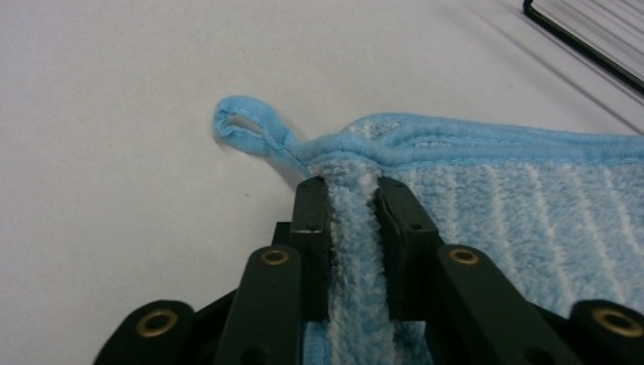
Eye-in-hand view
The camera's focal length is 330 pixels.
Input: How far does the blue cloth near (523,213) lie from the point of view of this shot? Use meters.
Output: About 0.105 m.
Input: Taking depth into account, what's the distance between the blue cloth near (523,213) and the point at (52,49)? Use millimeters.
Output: That's roughly 191 mm.
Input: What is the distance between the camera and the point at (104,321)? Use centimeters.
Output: Roughly 9.4 cm.
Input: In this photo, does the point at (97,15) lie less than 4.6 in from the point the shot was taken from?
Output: no
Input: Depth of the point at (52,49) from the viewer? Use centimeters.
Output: About 13.6 cm from the camera.
